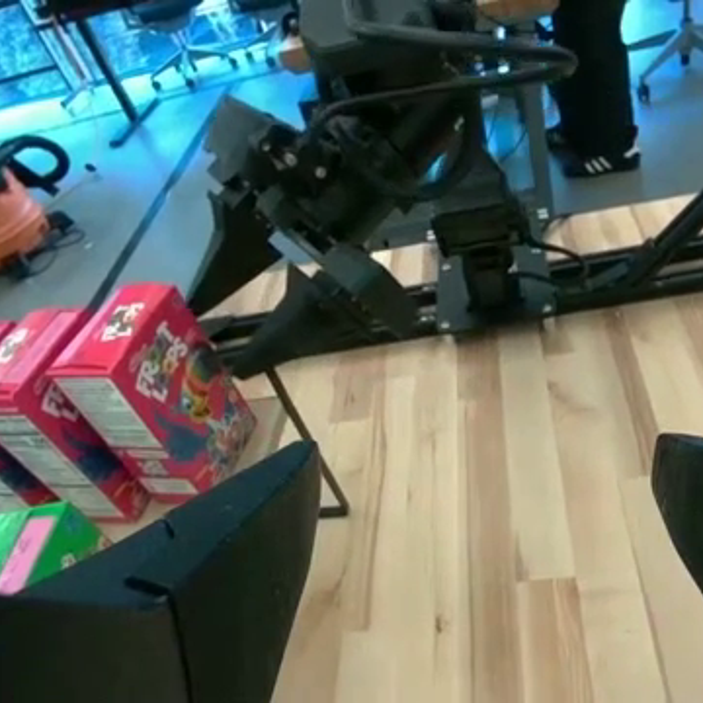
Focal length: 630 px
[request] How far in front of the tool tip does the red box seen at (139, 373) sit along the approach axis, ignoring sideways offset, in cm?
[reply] 21.7 cm
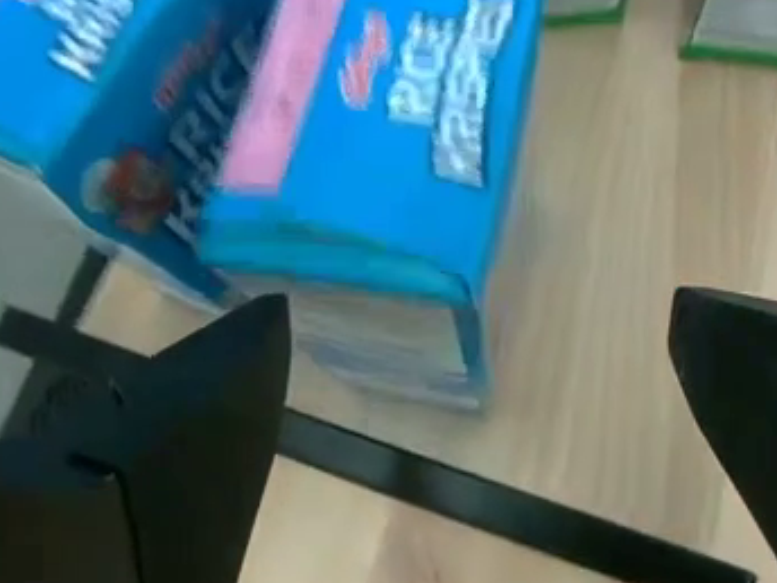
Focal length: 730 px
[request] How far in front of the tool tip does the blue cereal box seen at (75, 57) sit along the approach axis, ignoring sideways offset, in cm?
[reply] 3.1 cm
